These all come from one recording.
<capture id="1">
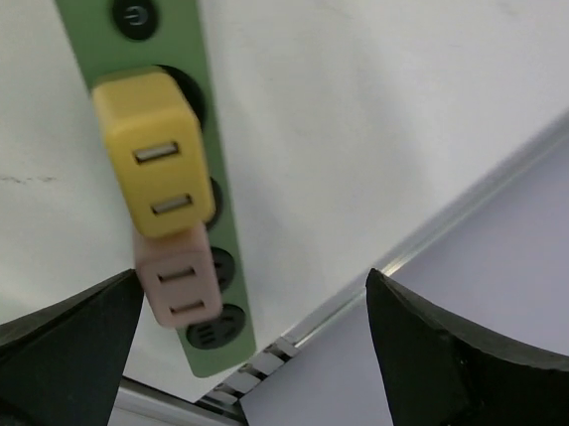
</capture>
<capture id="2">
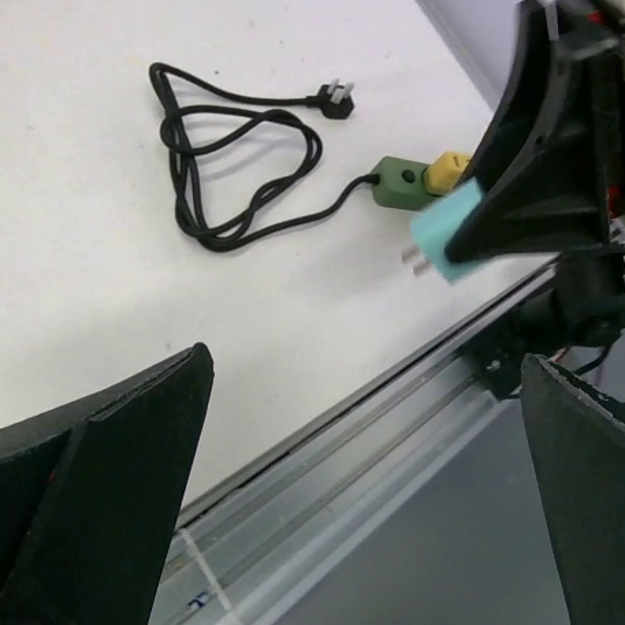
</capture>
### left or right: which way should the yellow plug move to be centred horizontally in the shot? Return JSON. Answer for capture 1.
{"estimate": "right"}

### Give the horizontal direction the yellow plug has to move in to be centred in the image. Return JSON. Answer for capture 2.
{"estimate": "left"}

